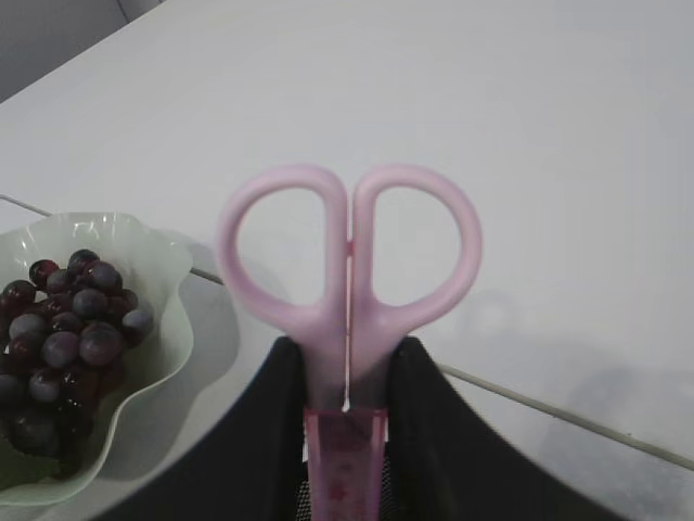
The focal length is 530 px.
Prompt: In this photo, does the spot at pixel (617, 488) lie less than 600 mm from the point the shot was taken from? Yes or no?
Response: Yes

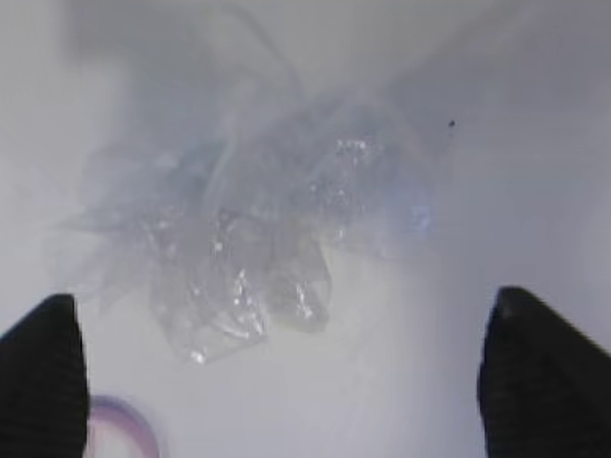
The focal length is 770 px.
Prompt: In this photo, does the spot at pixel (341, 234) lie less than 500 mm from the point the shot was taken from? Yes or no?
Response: Yes

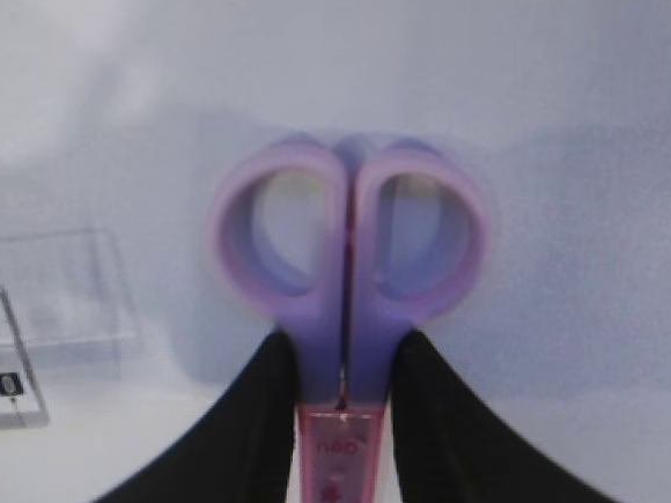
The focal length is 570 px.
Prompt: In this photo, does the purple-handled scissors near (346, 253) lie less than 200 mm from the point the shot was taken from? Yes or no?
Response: Yes

